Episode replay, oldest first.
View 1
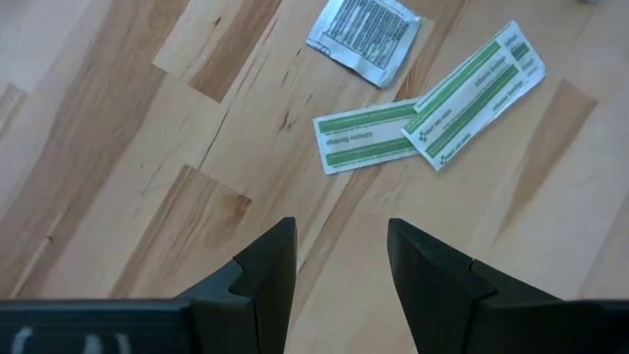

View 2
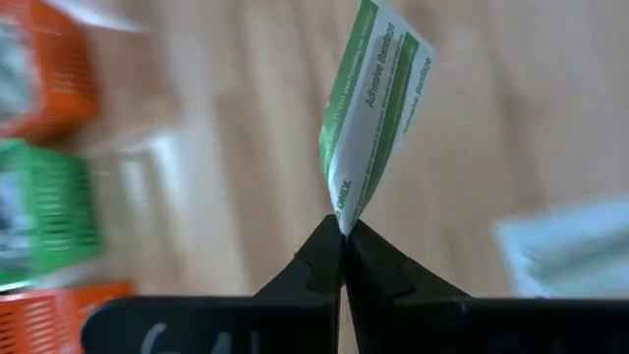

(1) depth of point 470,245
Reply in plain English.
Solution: That's 166mm.
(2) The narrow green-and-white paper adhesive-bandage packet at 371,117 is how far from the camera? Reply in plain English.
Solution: That's 97mm.
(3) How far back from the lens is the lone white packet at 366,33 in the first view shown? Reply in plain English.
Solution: Looks like 192mm.
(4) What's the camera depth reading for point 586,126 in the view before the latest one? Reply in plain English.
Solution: Somewhere near 214mm.
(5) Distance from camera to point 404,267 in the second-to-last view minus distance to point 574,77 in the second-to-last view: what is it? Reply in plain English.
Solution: That's about -125mm.
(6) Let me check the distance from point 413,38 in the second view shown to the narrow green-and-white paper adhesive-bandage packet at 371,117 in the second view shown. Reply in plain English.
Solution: My estimate is 34mm.
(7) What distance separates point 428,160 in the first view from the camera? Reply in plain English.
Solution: Depth: 199mm.
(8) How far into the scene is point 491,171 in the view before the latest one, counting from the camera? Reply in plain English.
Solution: Roughly 205mm from the viewpoint.
